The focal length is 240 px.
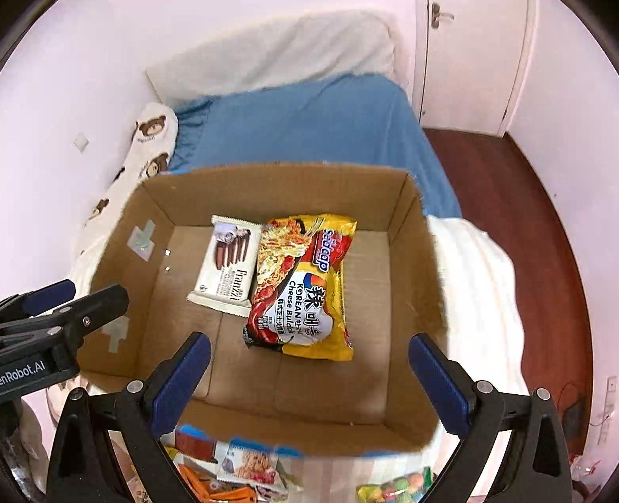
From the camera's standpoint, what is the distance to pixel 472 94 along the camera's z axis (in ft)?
3.83

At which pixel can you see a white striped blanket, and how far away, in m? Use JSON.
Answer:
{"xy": [480, 297], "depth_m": 0.252}

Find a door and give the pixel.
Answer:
(469,56)

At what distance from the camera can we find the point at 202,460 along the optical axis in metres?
0.19

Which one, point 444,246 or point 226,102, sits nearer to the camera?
point 444,246

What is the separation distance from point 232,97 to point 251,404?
1522 mm

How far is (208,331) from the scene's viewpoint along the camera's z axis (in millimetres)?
264

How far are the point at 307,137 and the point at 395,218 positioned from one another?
0.79 m

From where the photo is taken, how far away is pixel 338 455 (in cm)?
11.3

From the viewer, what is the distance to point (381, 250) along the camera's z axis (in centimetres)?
29.7

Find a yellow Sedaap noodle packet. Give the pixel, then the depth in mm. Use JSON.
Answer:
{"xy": [307, 285], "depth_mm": 242}

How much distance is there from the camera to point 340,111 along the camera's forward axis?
967 mm

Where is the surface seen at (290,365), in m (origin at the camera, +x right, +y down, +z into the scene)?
(-0.020, 0.122, 0.241)

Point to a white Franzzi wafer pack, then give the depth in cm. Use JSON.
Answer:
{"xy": [228, 265], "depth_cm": 27.3}

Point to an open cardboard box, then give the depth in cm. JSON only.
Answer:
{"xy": [413, 273], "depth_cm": 21.7}

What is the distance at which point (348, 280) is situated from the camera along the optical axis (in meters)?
0.28

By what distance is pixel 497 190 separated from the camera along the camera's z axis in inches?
46.36

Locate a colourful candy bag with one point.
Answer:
[394, 486]

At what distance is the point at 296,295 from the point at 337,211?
0.370ft

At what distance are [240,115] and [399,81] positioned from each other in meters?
0.99

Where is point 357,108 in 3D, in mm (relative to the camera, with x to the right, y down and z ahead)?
(215, -653, 955)

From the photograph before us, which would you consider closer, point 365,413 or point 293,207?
point 365,413
